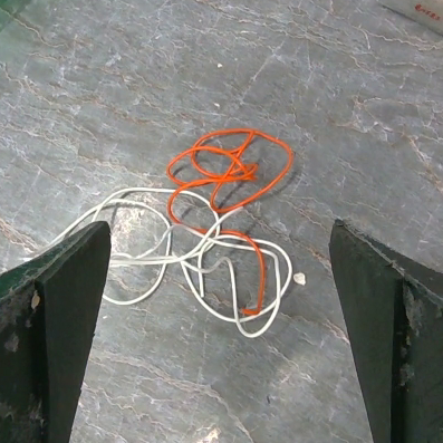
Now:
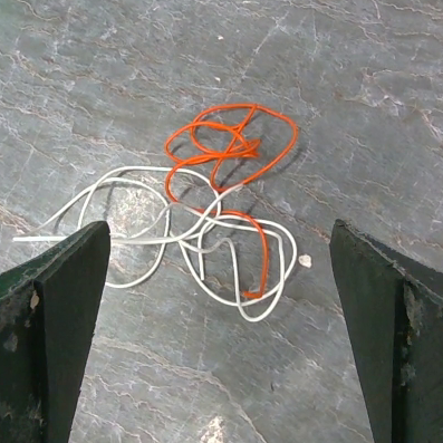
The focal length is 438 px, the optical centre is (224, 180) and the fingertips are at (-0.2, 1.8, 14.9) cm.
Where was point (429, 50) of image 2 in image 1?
[415, 80]
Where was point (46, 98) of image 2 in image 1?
[53, 122]
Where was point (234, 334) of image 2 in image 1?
[232, 349]
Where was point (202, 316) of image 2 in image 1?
[202, 331]
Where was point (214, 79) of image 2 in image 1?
[214, 105]
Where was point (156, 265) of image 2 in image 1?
[158, 282]
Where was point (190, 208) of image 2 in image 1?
[190, 228]
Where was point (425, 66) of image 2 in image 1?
[412, 94]
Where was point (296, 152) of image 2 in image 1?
[291, 175]
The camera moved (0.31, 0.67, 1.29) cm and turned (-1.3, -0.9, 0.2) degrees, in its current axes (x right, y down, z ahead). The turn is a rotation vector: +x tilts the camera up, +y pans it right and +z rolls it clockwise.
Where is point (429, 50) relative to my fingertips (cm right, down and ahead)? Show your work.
In image 1: (415, 80)
Lens distortion: small
With the camera's turn undone = (415, 80) rotated by (1.3, 0.9, -0.2) degrees = (424, 68)
Shift in y = 68 - 50 = 18 px
Pixels from centre = 68 - 180 = -112 px
Depth = (focal length * move down - pixels from centre * move ahead) / shift = (438 * 0.67 - (-112) * 1.29) / 18 = (293.46 - (-144.48)) / 18 = 437.94 / 18 = 24.3 cm
Right of the camera ≈ 11.5 cm
Down from the camera ≈ -7.3 cm
From the fingertips = (right, down, depth) - fingertips = (11.5, -7.3, 24.3) - (-0.2, 1.8, 14.9) = (11.7, -9.1, 9.4) cm
Would closing now pinch that exact spot? no
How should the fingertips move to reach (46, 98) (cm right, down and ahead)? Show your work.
In image 1: (53, 122)
Lens distortion: small
With the camera's turn undone = (53, 122) rotated by (1.3, 0.9, -0.2) degrees = (60, 113)
Shift in y = 113 - 98 = 15 px
Pixels from centre = 113 - 180 = -67 px
Depth = (focal length * move down - pixels from centre * move ahead) / shift = (438 * 0.67 - (-67) * 1.29) / 15 = (293.46 - (-86.43)) / 15 = 379.89 / 15 = 25.3 cm
Right of the camera = (x - centre x) * depth / focal length = (46 - 224) * 25.3 / 438 = -10.3 cm
Down from the camera = (y - centre y) * depth / focal length = (98 - 180) * 25.3 / 438 = -4.7 cm
From the fingertips = (right, down, depth) - fingertips = (-10.3, -4.7, 25.3) - (-0.2, 1.8, 14.9) = (-10.1, -6.5, 10.4) cm
Would closing now pinch that exact spot? no
